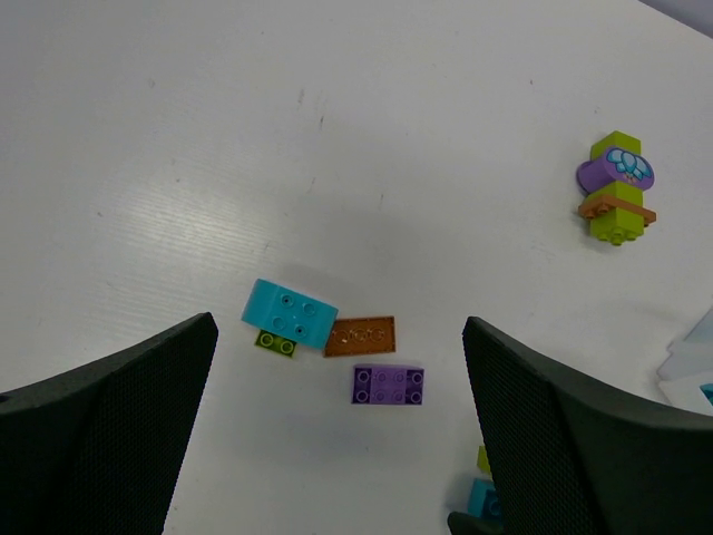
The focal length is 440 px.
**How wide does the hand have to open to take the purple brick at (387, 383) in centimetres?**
about 3.3 cm

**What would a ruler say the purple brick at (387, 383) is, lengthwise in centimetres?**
about 6.1 cm

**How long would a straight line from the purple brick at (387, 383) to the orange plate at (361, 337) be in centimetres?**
about 4.5 cm

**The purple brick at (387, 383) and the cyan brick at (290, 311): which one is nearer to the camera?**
the cyan brick

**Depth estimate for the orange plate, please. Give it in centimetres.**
about 37.9 cm

